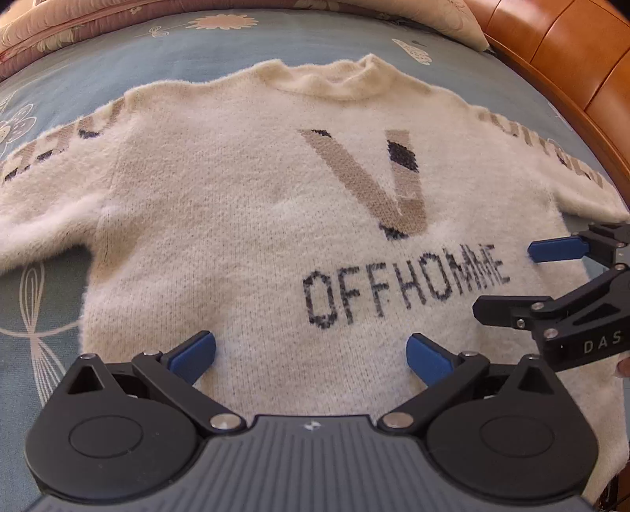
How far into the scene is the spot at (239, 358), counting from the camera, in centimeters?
That's 14.0 cm.
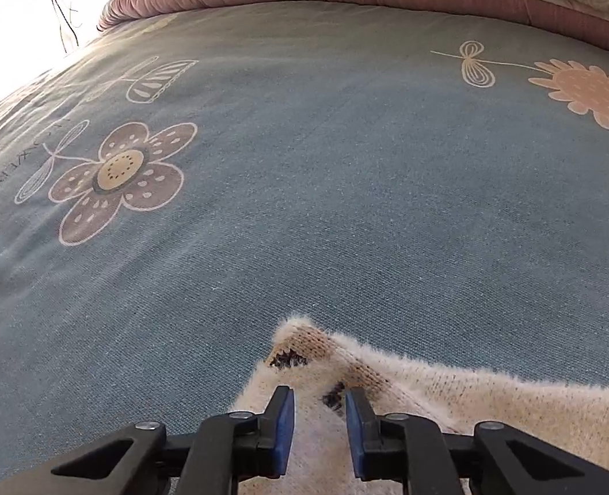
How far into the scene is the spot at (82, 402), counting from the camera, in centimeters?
That's 21.1 cm.
